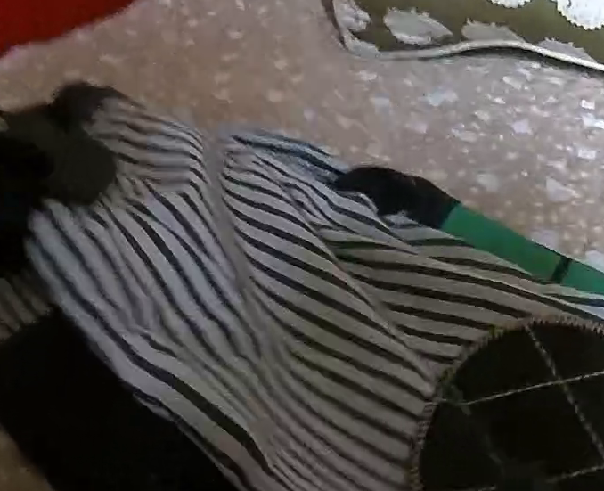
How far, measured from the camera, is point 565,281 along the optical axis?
0.16 metres

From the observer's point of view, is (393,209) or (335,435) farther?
(393,209)

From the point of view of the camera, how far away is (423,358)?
14.2cm

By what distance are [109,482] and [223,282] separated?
0.06 metres

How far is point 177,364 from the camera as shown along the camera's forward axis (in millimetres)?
138

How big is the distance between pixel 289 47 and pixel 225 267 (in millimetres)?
275

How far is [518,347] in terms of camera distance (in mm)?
138

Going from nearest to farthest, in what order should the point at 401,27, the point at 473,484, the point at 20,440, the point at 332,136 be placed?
the point at 473,484 → the point at 20,440 → the point at 332,136 → the point at 401,27

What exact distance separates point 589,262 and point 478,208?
50 mm

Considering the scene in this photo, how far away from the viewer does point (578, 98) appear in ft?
1.00

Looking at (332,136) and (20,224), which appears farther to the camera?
(332,136)

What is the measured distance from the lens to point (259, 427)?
0.13 m

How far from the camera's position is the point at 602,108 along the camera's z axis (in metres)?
0.29

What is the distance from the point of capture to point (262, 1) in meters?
0.49

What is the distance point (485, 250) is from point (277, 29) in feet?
1.05

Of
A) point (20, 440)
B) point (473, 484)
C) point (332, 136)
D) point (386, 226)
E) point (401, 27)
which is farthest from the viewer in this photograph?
point (401, 27)

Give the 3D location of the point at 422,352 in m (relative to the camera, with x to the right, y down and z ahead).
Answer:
(0.032, 0.029, 0.143)

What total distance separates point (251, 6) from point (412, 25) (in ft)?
0.66

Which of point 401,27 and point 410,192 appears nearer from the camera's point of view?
point 410,192

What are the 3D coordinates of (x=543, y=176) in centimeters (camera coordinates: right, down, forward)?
(11.1, -3.4, 23.6)

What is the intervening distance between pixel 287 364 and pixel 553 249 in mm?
118

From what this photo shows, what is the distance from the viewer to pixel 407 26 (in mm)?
337

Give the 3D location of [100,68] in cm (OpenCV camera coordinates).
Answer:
(-14.8, -13.3, 37.0)
